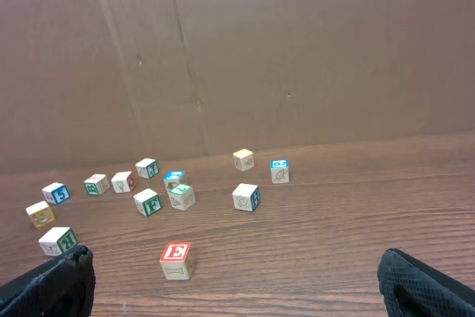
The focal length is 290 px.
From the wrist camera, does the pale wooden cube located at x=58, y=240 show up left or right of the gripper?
left

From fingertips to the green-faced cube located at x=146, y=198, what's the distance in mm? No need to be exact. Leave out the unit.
394

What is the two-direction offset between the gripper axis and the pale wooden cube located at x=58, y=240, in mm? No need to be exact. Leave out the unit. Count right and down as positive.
-256, 195

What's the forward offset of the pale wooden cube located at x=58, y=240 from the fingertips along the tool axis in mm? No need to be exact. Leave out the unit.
234

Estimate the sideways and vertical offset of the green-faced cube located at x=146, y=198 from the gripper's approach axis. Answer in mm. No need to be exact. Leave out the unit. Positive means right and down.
-156, 178

